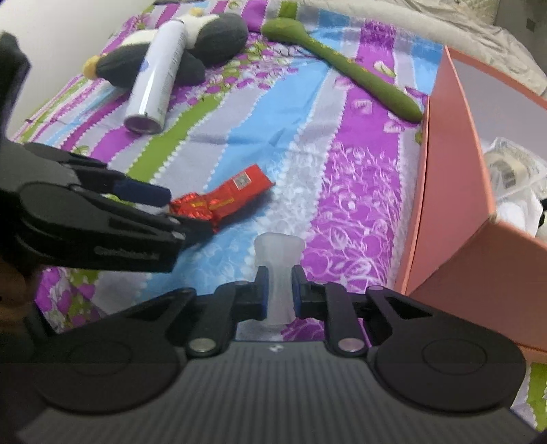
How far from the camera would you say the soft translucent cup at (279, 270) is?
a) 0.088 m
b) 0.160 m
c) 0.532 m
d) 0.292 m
b) 0.160 m
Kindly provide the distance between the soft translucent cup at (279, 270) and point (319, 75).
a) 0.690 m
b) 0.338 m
b) 0.338 m
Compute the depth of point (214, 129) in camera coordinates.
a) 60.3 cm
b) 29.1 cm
b) 29.1 cm
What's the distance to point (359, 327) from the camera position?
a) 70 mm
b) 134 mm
a) 70 mm
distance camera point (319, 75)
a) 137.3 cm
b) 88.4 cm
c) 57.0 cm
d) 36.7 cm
d) 36.7 cm
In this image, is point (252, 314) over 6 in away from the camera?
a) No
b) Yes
a) No
